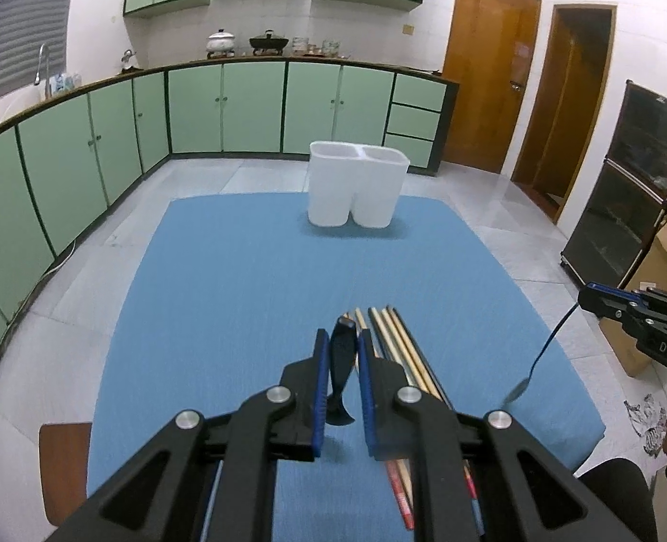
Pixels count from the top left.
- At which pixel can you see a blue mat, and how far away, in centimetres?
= (245, 289), 35.6 centimetres
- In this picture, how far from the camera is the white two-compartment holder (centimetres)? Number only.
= 44.5
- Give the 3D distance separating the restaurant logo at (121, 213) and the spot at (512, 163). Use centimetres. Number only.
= No restaurant logo in this image
